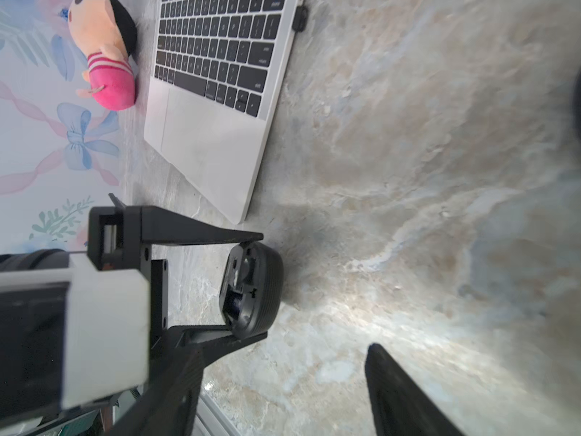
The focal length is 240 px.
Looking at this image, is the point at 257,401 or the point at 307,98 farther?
the point at 257,401

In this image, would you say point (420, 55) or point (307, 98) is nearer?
point (420, 55)

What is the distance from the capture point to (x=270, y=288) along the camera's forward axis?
0.15 m

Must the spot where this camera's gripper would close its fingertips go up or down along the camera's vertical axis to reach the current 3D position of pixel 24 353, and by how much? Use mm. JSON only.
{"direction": "up", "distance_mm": 20}

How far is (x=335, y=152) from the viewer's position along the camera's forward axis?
0.561 feet

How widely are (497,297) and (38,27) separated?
85.9cm

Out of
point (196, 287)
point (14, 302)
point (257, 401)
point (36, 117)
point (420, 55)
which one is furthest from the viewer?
point (36, 117)

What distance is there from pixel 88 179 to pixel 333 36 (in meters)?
0.67

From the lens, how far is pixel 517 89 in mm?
109

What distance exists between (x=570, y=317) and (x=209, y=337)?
17.6cm

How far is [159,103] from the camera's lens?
1.199 feet

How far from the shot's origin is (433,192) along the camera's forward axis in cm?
13.2

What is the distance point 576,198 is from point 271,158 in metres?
0.18

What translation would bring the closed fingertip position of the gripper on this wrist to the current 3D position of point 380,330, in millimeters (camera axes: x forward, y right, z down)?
(58, 57, 15)

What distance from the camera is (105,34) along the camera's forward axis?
40.2 centimetres

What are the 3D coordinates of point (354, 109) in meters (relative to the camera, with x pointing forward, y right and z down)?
(0.160, 0.042, -0.066)

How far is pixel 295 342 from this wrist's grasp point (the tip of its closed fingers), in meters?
0.12

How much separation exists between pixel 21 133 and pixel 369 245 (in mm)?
729

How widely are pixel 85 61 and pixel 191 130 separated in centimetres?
51.8

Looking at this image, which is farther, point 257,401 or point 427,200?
point 257,401

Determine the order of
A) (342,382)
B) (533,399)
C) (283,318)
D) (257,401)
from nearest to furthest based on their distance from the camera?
(533,399), (342,382), (283,318), (257,401)

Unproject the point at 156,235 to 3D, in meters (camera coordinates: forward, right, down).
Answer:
(0.141, -0.079, 0.009)

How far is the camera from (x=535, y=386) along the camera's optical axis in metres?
0.11

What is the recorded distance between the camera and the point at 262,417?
0.23m

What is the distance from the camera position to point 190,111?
11.79 inches

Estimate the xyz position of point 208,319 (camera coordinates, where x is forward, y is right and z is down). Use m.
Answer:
(0.295, -0.100, 0.115)

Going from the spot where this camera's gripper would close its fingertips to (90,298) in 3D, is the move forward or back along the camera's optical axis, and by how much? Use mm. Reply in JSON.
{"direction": "back", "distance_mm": 27}
